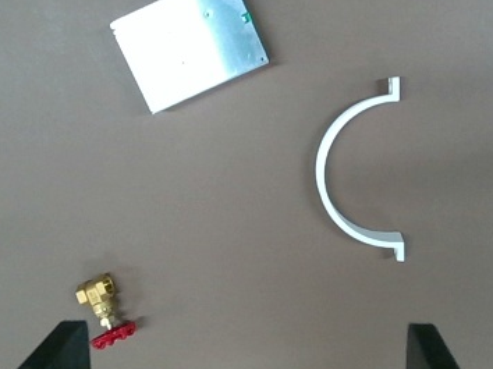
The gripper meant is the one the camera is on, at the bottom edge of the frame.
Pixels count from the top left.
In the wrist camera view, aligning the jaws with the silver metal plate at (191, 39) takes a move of 8.0 centimetres to the left and 13.8 centimetres up.
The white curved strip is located 44.2 centimetres from the end effector's fingertips.
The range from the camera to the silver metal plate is 53.6 centimetres.
